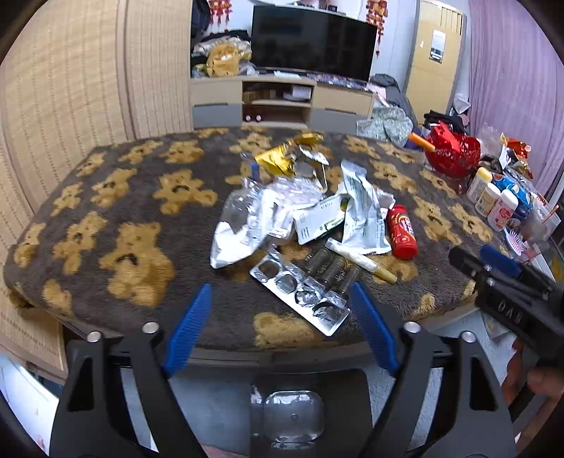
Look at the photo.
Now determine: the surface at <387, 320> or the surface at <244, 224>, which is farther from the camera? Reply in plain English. The surface at <244, 224>, it's more distant.
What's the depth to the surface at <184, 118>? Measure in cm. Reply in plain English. It's about 95.5 cm away.
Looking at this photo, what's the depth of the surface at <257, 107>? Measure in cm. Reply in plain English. Maybe 148.2 cm.
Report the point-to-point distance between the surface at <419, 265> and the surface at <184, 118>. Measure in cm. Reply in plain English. 117.2 cm or so.
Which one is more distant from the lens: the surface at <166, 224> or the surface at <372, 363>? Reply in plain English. I'd go with the surface at <372, 363>.
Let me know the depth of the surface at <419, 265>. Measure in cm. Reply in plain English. Estimated at 25.9 cm.
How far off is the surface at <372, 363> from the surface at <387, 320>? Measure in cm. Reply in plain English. Around 58.3 cm, point to point.
